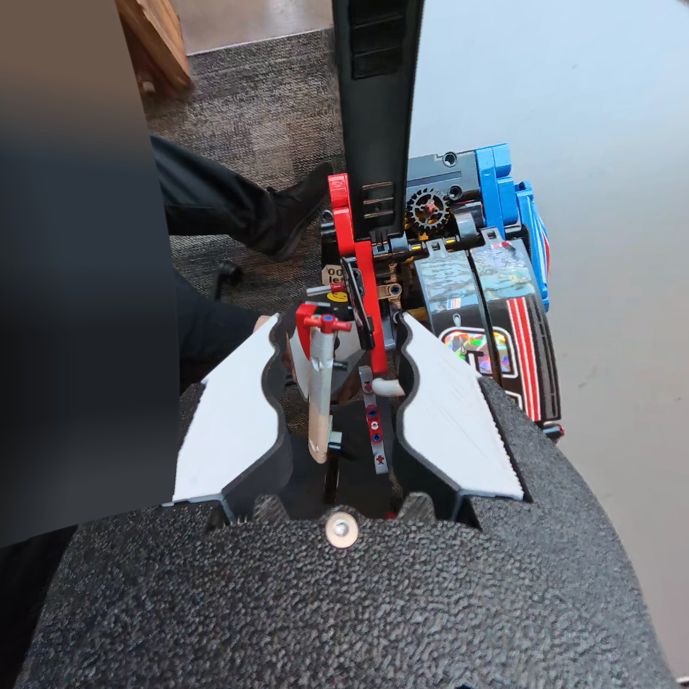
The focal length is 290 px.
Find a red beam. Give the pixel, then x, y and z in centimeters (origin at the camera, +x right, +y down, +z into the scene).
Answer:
(367, 298), at (1.2, -2.4, 14.9)

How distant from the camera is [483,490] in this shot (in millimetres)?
62

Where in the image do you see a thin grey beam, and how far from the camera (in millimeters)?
[380, 459], 180 millimeters

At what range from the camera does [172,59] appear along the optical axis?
2.404 ft

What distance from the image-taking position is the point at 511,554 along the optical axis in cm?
4.9

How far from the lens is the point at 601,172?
7.35 inches

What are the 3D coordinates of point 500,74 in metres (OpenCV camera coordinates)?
(0.099, -0.171, 0.183)

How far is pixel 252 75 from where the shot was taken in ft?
2.684

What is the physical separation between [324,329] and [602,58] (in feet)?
0.803

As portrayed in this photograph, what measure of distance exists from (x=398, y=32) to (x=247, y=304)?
0.855 m

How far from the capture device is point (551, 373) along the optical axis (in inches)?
4.77

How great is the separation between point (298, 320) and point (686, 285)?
255 millimetres

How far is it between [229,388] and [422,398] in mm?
58

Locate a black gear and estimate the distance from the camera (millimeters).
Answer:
[427, 209], 133 millimeters

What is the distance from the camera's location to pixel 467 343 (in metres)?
0.124

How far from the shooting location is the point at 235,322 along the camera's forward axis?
1.164ft

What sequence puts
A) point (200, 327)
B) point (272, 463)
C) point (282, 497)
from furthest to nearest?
point (200, 327)
point (282, 497)
point (272, 463)

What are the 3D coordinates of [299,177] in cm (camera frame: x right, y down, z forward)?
(-13.1, -48.6, 84.1)

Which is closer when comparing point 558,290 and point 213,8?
point 558,290

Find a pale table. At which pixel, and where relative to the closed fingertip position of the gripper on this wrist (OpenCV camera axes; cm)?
(596,112), offset (16.1, -13.4, 3.1)

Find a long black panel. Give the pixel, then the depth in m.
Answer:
[376, 112], 0.094 m

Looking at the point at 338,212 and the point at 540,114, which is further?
the point at 540,114
